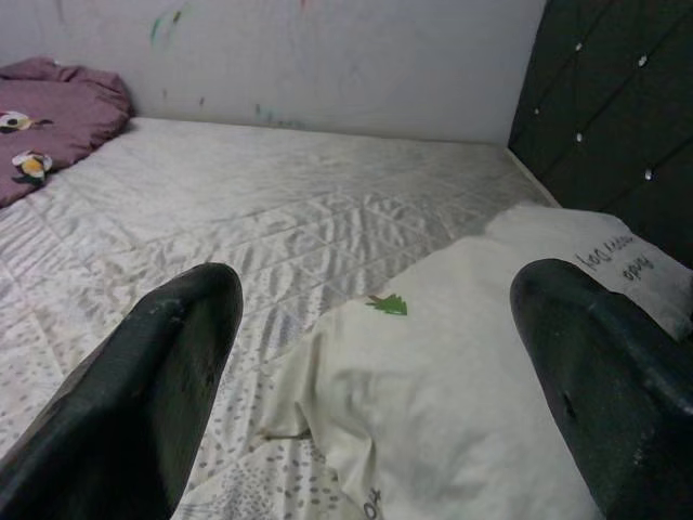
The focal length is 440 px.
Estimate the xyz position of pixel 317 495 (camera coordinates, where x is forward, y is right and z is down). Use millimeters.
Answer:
(444, -33, 237)

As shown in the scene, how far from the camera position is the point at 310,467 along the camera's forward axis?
470 millimetres

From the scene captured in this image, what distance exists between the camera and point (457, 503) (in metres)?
0.370

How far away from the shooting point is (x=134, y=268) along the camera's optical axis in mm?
747

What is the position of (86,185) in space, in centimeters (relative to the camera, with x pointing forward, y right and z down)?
(99.5, -60.0, -17.0)

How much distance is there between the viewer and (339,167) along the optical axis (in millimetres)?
1206

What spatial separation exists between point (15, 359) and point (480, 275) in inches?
23.36

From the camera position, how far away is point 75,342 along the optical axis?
59.4cm

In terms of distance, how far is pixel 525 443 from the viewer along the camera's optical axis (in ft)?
1.202

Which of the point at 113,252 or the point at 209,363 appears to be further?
the point at 113,252

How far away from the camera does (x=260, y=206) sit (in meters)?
0.972

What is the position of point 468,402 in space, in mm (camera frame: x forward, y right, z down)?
(395, 105, 127)

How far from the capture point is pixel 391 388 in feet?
1.394

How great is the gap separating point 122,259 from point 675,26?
40.88 inches

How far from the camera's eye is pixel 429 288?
19.98 inches

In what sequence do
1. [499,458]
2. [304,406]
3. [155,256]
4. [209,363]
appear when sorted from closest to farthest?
[209,363] < [499,458] < [304,406] < [155,256]

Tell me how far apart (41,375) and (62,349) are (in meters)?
0.046

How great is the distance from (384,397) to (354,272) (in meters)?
0.377

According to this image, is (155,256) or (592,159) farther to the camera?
(592,159)

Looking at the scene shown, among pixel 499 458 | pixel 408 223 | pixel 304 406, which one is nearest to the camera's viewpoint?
pixel 499 458

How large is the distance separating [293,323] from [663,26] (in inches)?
32.82

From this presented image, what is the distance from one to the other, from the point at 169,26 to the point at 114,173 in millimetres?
562

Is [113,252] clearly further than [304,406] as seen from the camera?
Yes
